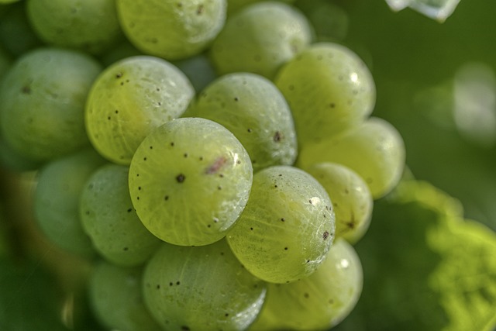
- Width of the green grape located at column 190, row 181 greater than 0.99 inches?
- No
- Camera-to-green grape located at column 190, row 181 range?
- Roughly 3.9 inches.
